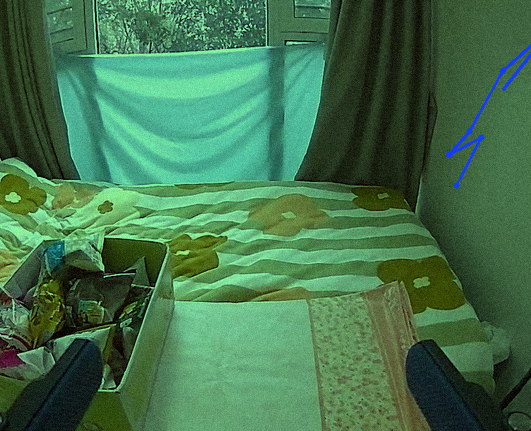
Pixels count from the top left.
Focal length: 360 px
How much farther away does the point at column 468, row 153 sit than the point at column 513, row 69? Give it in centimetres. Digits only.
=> 30.8
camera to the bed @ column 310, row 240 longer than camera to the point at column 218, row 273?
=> Yes.
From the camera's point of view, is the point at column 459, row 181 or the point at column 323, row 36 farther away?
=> point at column 323, row 36
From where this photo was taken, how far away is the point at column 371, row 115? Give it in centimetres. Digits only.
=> 149.0
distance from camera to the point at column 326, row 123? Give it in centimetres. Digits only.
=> 149.4
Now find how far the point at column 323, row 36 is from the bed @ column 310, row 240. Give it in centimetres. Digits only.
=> 101.0
